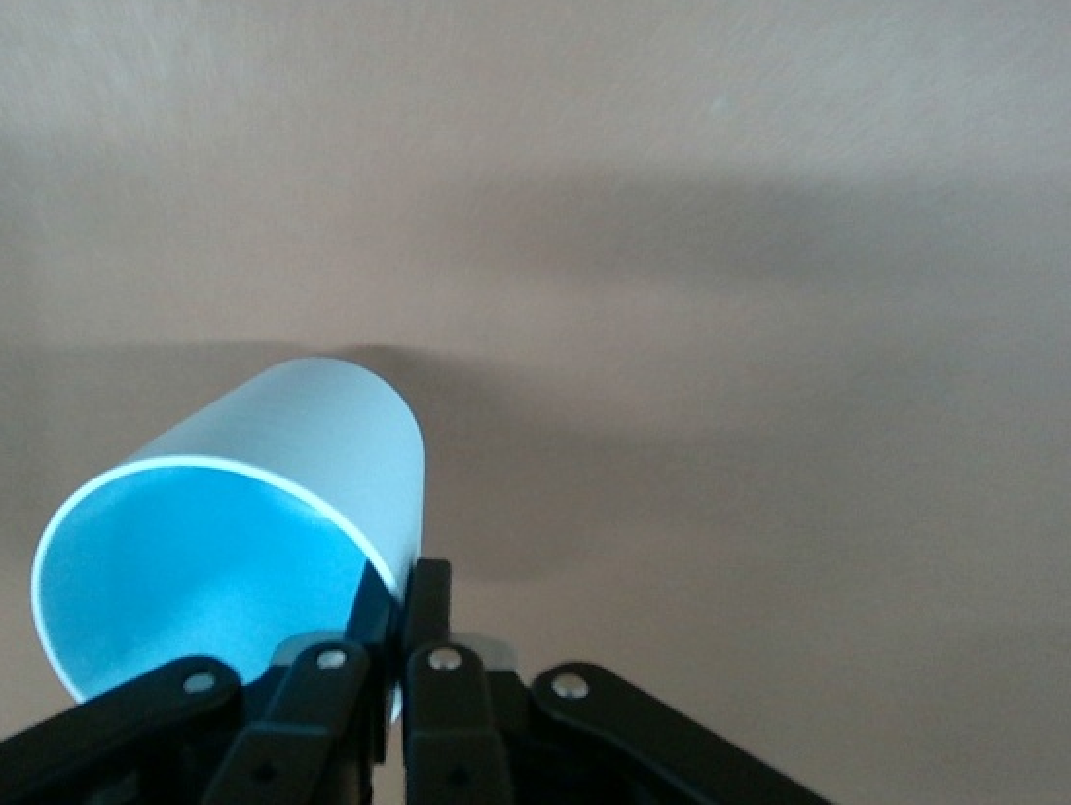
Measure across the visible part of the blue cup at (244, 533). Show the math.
True size ≈ 10.8 cm
Endpoints: (39, 637), (421, 444)
Size in pixels = √((421 - 39)² + (637 - 444)²) = 428 px
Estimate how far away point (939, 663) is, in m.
0.278
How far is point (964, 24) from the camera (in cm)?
21.6
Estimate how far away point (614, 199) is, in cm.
22.8
